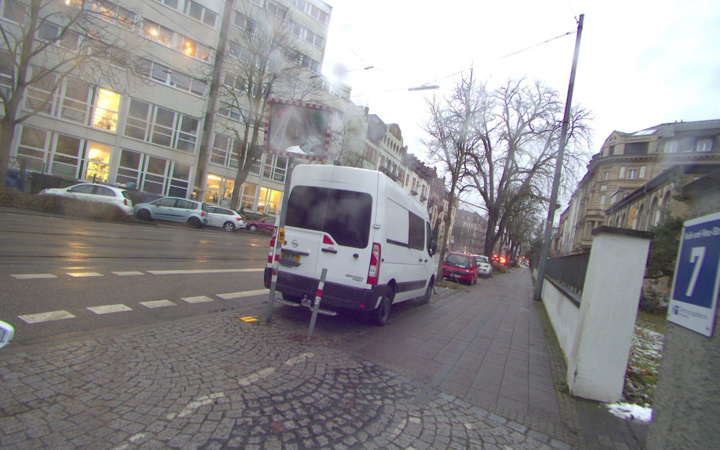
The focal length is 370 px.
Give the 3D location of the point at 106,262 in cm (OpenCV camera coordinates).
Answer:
(-518, 54, 751)

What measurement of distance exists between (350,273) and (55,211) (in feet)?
50.4

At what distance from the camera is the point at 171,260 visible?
906cm

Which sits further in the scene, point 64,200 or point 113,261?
point 64,200

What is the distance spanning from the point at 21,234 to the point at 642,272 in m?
12.1

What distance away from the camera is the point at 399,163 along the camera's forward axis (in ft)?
227

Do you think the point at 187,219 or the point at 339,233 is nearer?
the point at 339,233

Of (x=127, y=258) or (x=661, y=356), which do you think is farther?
(x=127, y=258)

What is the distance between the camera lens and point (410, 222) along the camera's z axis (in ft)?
23.5

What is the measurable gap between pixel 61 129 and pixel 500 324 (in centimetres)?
3026

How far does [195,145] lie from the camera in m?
30.5

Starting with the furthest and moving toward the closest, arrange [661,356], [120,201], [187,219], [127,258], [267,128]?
[187,219]
[120,201]
[127,258]
[661,356]
[267,128]

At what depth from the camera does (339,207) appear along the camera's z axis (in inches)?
221

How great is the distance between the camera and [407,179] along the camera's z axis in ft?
255

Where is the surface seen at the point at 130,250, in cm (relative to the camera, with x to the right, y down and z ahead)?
(-591, 38, 945)

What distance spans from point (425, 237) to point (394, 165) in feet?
202

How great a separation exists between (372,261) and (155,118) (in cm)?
2940

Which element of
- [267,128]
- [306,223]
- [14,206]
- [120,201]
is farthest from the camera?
[120,201]

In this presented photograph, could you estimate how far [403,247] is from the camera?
6780 mm

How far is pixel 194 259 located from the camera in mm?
9975

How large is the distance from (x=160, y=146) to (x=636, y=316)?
32.1m

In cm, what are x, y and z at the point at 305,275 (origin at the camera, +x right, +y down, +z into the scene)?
(-90, 63, 594)

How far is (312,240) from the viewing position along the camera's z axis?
595 centimetres
